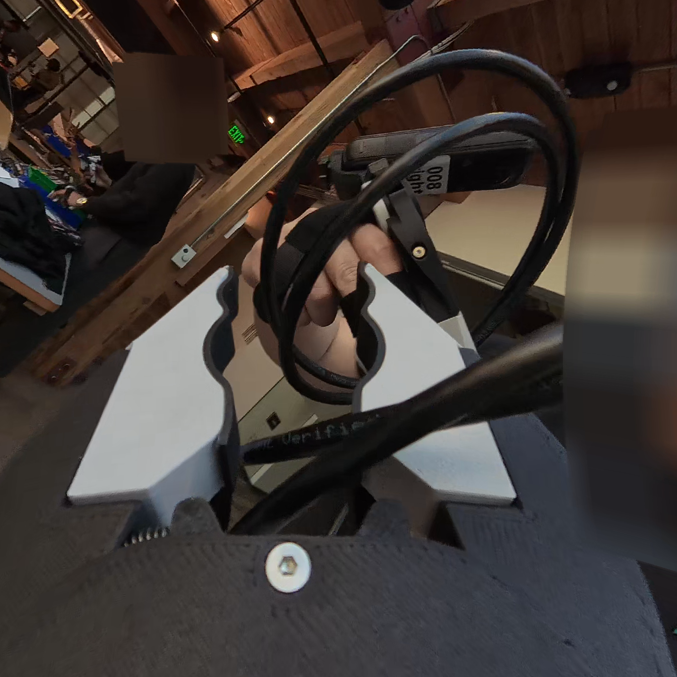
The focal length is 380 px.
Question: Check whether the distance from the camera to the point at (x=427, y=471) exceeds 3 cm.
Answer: Yes.

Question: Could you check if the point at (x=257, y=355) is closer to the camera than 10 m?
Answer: Yes.

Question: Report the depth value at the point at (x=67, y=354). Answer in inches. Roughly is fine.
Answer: 80 in.

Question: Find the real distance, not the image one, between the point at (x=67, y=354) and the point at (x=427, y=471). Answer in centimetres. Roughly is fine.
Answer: 252 cm.

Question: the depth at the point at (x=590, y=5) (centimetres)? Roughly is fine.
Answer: 193 cm.

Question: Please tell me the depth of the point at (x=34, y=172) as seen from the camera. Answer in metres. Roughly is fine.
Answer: 1.60 m.

